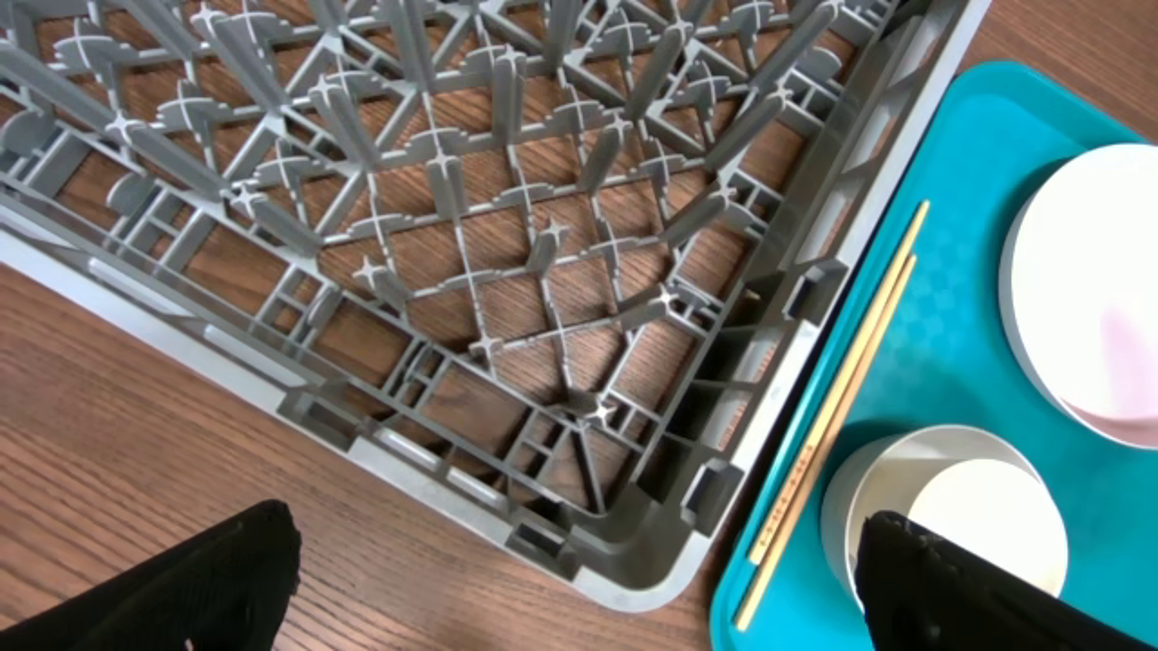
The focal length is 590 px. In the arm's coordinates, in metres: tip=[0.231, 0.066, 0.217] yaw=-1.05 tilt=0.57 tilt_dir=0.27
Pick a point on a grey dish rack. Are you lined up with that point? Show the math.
Grey dish rack: at (621, 543)
Spot straight below the gripper: (514, 428)
Gap right in the picture ≈ 0.047 m
Gap up in the picture ≈ -0.047 m
Picture right, in the arm's axes = (cos(yaw), sin(yaw)) = (cos(-1.05), sin(-1.05)) = (0.498, -0.867)
Picture up, in the arm's axes = (-sin(yaw), cos(yaw)) = (0.867, 0.498)
Move = gap right × picture right + gap up × picture up = 0.047 × (0.498, -0.867) + (-0.047) × (0.867, 0.498) = (-0.017, -0.064) m
New position = tip + move = (0.231, 0.066) + (-0.017, -0.064) = (0.214, 0.002) m
Length of the move = √((-0.017)² + (-0.064)²) = 0.066 m
Lined up (within 0.02 m)? 0.066 ≥ 0.02, so no
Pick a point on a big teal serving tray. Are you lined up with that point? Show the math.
Big teal serving tray: at (1010, 127)
Spot straight below the gripper: (514, 428)
Gap right in the picture ≈ 0.312 m
Gap up in the picture ≈ 0.189 m
Picture right, in the arm's axes = (cos(yaw), sin(yaw)) = (cos(-1.05), sin(-1.05)) = (0.498, -0.867)
Picture up, in the arm's axes = (-sin(yaw), cos(yaw)) = (0.867, 0.498)
Move = gap right × picture right + gap up × picture up = 0.312 × (0.498, -0.867) + 0.189 × (0.867, 0.498) = (0.319, -0.176) m
New position = tip + move = (0.231, 0.066) + (0.319, -0.176) = (0.550, -0.110) m
Length of the move = √(0.319² + (-0.176)²) = 0.364 m
Lined up (within 0.02 m)? 0.364 ≥ 0.02, so no
